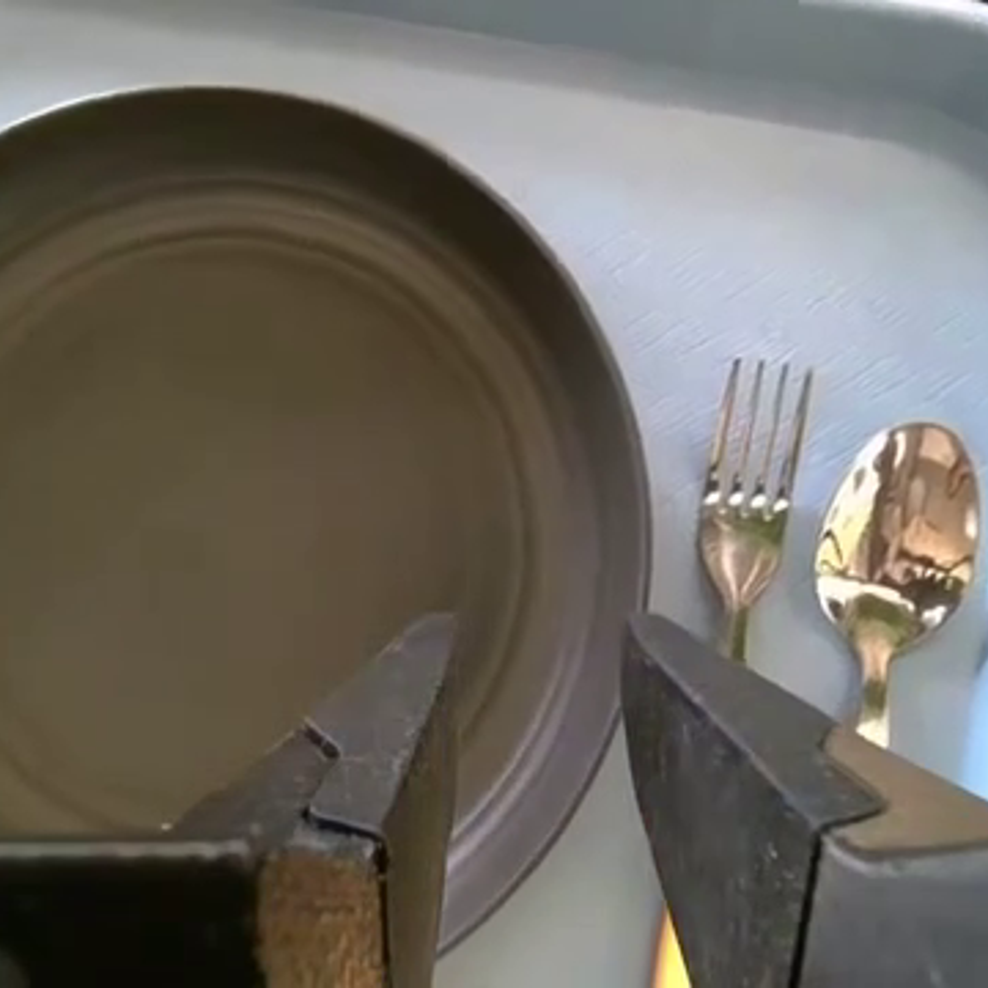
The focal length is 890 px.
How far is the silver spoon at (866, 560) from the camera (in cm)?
22.5
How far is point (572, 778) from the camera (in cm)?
22.0
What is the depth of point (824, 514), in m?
0.255
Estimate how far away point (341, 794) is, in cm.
6.2
